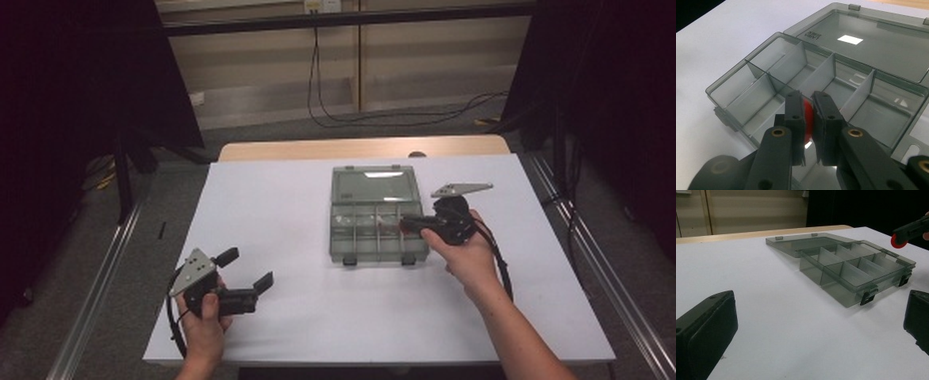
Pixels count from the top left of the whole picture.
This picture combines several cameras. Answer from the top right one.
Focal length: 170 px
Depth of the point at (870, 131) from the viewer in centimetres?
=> 17.8
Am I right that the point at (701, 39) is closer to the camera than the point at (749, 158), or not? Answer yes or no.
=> no
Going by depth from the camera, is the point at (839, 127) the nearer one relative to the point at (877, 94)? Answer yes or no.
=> yes
